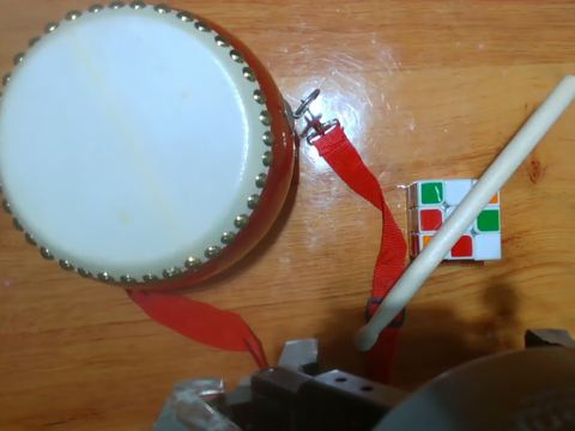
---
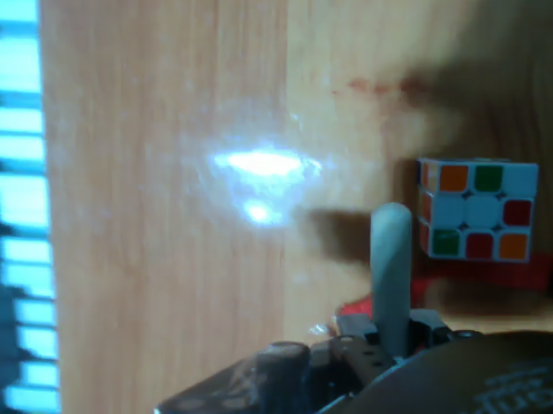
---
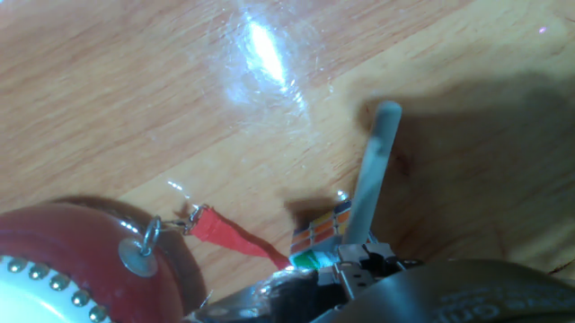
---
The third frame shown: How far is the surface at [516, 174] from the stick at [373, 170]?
It comes to 13.6 centimetres.
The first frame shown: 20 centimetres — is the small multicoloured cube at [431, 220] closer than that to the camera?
nope
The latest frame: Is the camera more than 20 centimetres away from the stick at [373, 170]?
yep
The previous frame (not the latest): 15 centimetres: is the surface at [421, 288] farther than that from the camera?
yep
